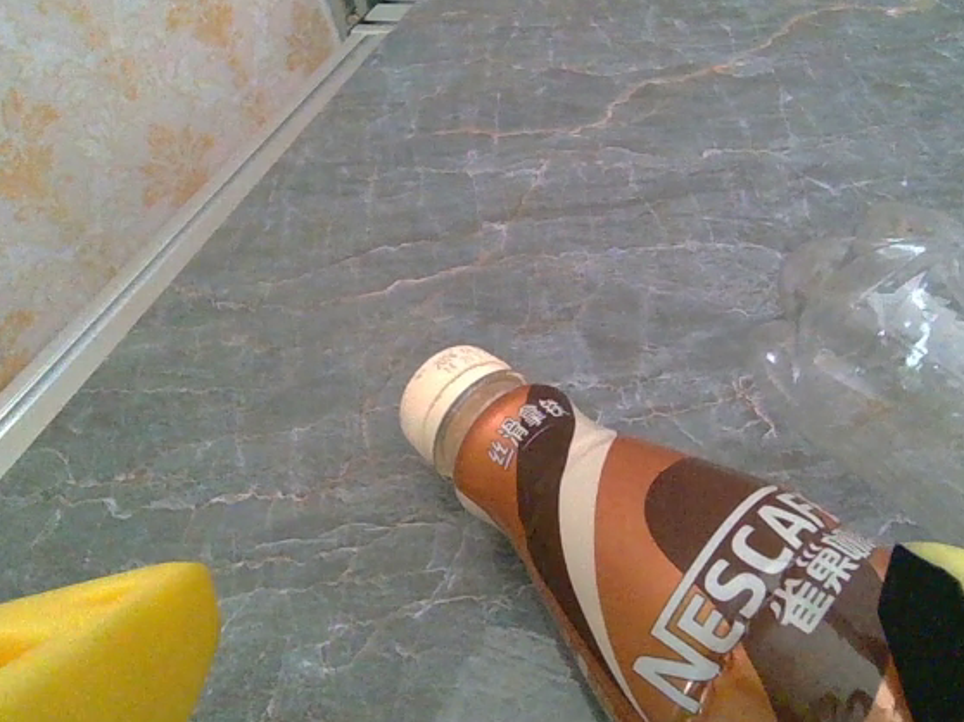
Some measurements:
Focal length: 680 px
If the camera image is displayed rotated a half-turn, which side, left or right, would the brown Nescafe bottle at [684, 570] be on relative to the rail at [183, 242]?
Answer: left
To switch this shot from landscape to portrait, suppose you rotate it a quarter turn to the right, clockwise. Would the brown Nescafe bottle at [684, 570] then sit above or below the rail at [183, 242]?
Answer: below
